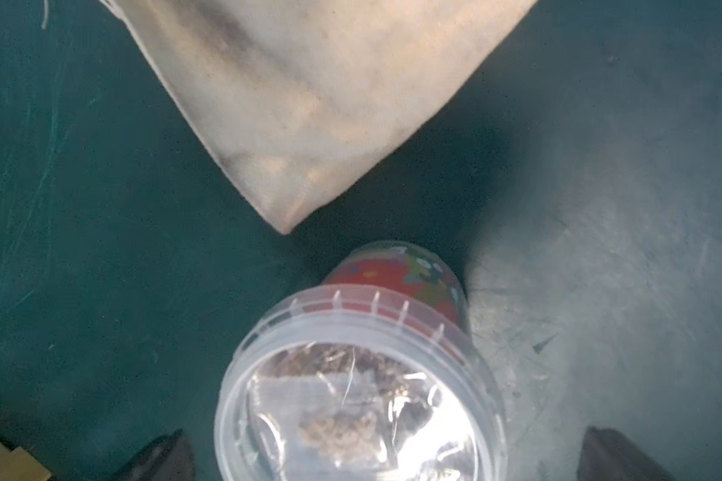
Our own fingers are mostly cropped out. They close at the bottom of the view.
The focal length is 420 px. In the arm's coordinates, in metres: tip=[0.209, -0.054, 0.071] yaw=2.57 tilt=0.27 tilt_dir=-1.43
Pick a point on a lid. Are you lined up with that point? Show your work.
Lid: at (361, 447)
Going straight down, the gripper lands at: (388, 444)
Gap right in the image ≈ -0.006 m
Gap up in the image ≈ -0.002 m
Image right, in the arm's axes = (cos(yaw), sin(yaw)) = (cos(2.57), sin(2.57)) = (-0.841, 0.541)
Image up, in the arm's axes = (-sin(yaw), cos(yaw)) = (-0.541, -0.841)
Move = gap right * image right + gap up * image up = -0.006 * (-0.841, 0.541) + (-0.002) * (-0.541, -0.841) = (0.006, -0.002) m
Target = tip + move = (0.209, -0.054) + (0.006, -0.002) = (0.215, -0.056) m
Length of the move = sqrt(0.006^2 + (-0.002)^2) = 0.006 m
Lined up (within 0.02 m)? 0.006 < 0.02, so yes
